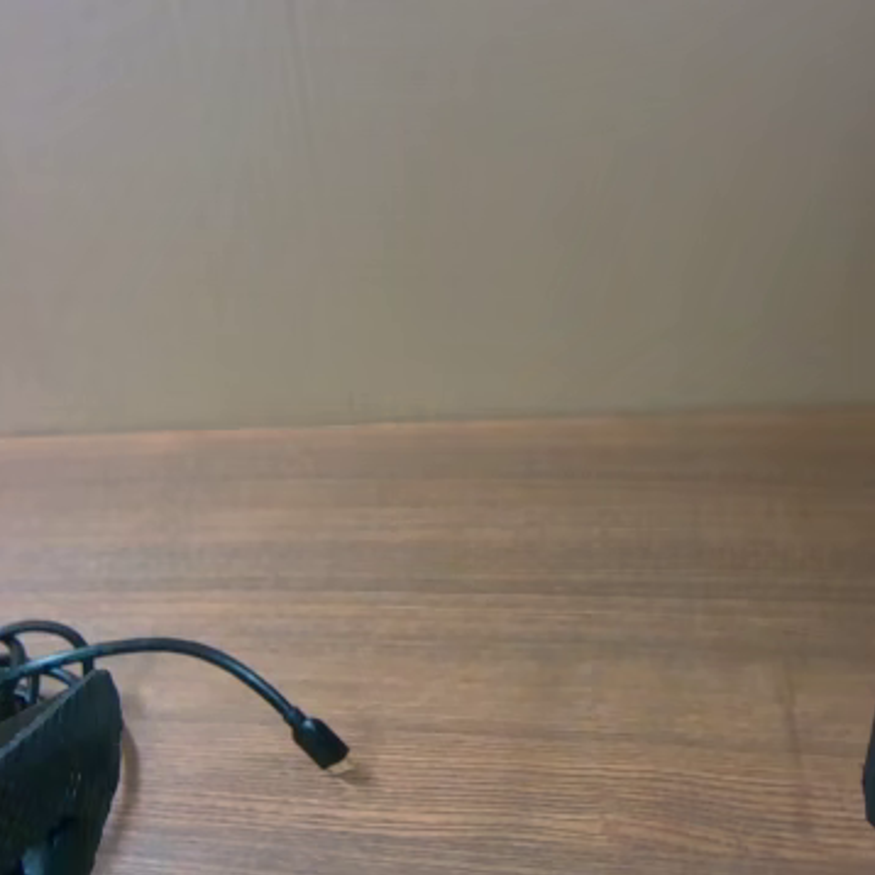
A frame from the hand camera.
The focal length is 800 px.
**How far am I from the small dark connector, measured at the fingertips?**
~254 millimeters

